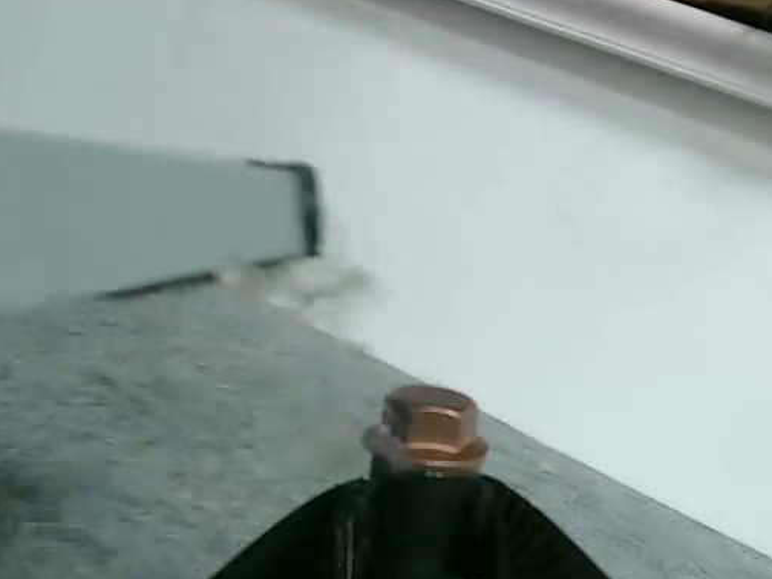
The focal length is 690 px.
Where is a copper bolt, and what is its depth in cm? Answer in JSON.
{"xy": [428, 431], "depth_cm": 11.6}
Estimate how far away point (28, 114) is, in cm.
56.5
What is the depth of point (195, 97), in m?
0.50
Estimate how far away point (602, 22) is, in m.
0.36
